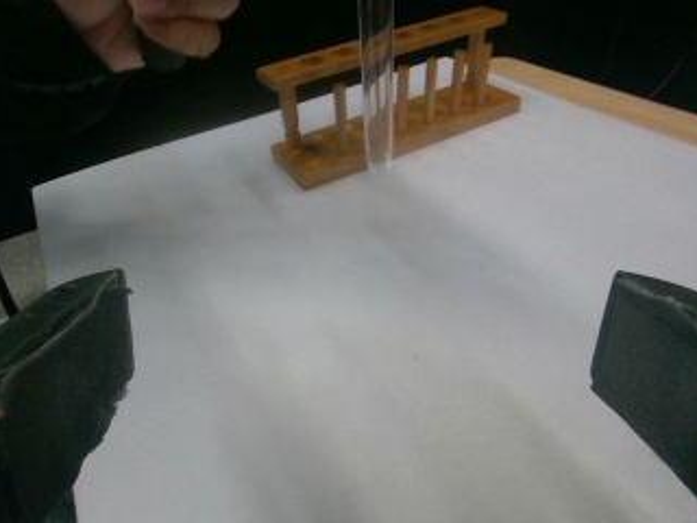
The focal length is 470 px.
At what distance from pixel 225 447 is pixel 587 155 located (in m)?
0.361

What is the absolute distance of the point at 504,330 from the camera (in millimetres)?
273

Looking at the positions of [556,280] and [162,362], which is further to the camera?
[556,280]

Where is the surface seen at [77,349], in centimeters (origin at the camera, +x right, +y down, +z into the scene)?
(-4.3, 1.4, 7.1)

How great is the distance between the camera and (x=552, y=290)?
0.293m

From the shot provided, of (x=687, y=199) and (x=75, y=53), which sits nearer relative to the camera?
(x=75, y=53)

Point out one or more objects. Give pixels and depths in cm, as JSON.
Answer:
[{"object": "wooden rack", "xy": [404, 101], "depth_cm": 41.1}]

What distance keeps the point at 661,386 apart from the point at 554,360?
0.624 ft

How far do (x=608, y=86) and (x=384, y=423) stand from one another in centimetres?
148.7

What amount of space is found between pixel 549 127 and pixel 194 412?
15.43 inches

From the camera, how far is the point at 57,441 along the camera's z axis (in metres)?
0.066

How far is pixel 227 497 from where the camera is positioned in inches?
8.18

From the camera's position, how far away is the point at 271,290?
308mm

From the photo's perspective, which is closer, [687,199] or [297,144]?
[687,199]

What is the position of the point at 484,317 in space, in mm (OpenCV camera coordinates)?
(78, 32, 281)

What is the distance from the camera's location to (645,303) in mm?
79

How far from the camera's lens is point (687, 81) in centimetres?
133.7

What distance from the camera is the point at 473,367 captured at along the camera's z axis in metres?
0.255
